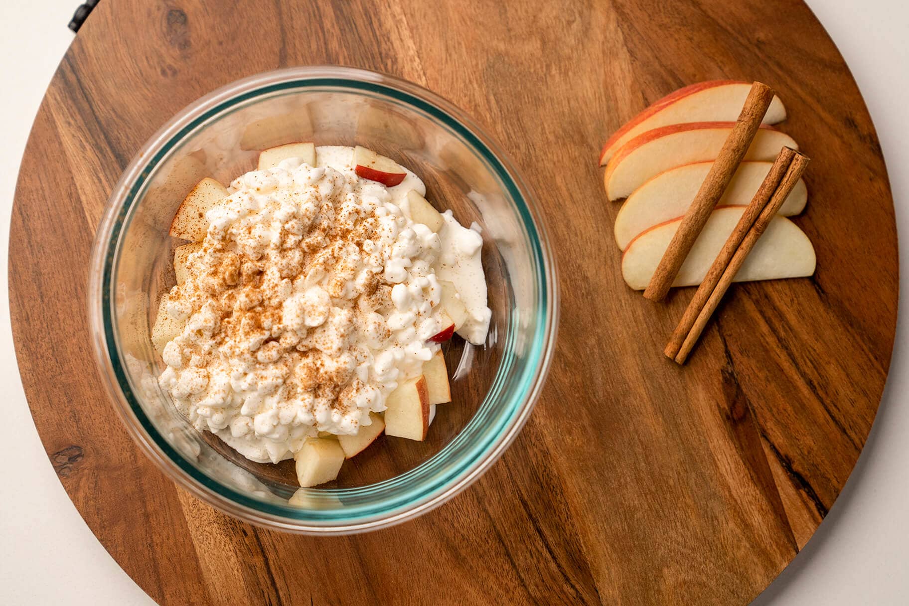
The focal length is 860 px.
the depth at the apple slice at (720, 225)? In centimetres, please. 30.7 centimetres
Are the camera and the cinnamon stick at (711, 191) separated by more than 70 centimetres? no
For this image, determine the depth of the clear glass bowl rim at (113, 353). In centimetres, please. 27.1 centimetres
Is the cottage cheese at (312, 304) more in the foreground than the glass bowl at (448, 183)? yes
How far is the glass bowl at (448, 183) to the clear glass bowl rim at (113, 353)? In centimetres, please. 12.2 centimetres
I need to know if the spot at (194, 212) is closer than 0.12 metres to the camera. no
